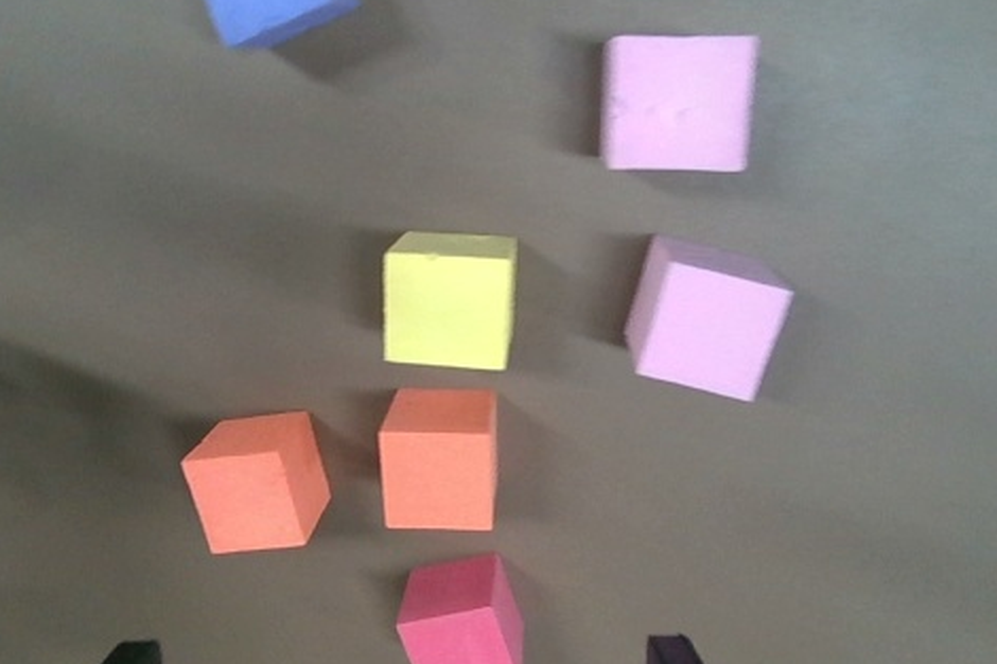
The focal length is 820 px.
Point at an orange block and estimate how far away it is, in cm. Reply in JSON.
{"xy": [255, 472], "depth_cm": 46.0}
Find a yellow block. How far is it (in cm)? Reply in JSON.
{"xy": [448, 281], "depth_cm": 41.4}
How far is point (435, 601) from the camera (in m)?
0.498
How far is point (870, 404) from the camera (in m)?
0.468
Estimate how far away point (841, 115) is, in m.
0.421
